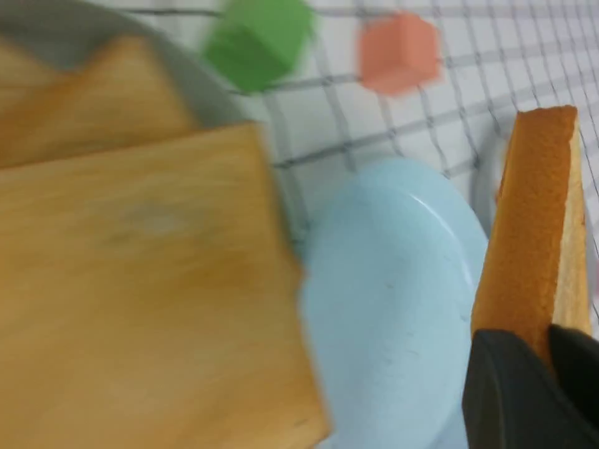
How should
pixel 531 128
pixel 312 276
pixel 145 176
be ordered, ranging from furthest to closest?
pixel 312 276 > pixel 145 176 > pixel 531 128

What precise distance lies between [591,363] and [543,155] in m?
0.059

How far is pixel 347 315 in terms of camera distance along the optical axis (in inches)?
11.34

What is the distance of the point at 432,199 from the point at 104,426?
25.1cm

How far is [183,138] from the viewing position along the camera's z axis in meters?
0.178

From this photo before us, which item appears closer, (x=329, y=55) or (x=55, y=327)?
(x=55, y=327)

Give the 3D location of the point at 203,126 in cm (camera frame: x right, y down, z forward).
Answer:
(-4.0, -4.1, 23.8)

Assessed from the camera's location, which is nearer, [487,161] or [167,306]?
[167,306]

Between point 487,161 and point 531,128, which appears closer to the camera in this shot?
point 531,128

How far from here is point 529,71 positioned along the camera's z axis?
20.80 inches

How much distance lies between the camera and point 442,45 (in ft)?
1.382

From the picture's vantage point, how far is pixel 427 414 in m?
0.318

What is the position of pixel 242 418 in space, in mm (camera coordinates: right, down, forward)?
(-17, 58, 170)

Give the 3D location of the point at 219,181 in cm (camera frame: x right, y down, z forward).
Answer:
(-2.6, -1.4, 18.4)

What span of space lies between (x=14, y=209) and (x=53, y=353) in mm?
40

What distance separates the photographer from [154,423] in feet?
0.516

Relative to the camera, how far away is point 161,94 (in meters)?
0.189

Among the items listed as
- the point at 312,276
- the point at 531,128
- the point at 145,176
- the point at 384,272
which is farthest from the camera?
the point at 384,272

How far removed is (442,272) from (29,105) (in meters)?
0.265

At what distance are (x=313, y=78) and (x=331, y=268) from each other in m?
0.106

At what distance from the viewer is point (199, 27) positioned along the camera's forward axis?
0.261m

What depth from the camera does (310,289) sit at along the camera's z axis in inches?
10.61

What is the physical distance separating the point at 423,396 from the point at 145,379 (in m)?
0.203
